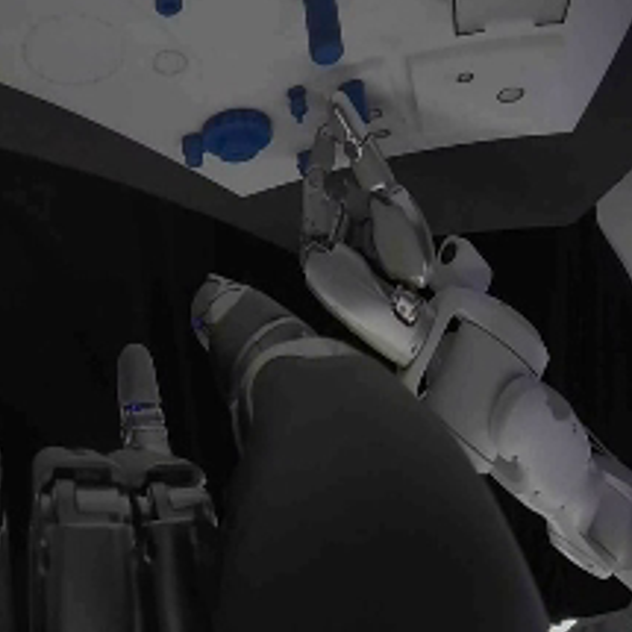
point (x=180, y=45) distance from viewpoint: 227 millimeters
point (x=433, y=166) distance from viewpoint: 479 millimeters
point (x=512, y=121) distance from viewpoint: 350 millimeters
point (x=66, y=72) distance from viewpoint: 213 millimeters
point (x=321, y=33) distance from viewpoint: 178 millimeters
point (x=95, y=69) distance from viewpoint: 221 millimeters
